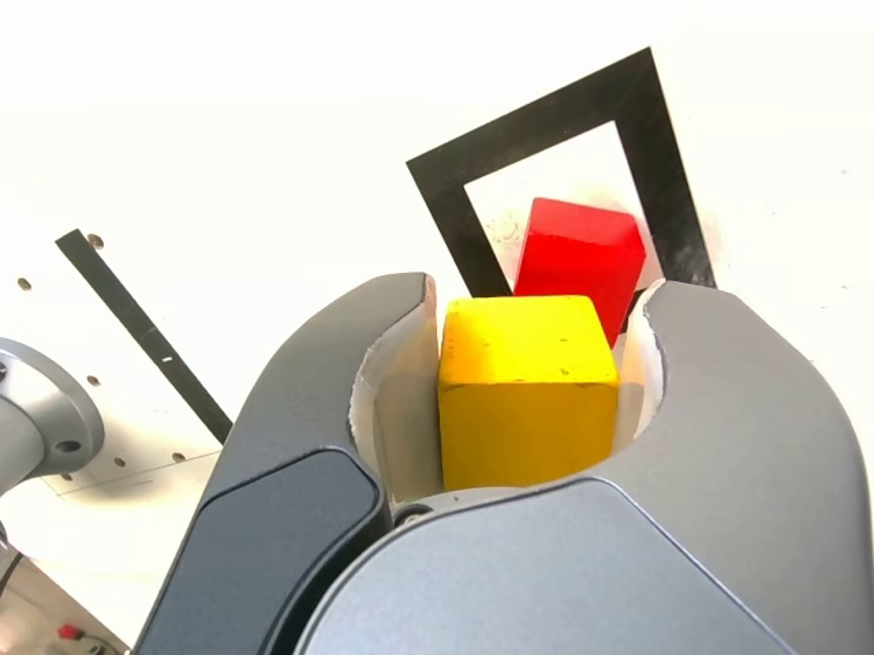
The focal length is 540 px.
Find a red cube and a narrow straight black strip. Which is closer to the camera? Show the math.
Red cube: at (581, 251), depth ~ 18.0 cm
Narrow straight black strip: at (74, 244), depth ~ 27.3 cm
Comparison: 18.0 < 27.3
Closer: red cube
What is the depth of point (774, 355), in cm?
7.7
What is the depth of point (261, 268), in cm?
25.8
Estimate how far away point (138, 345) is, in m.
0.302
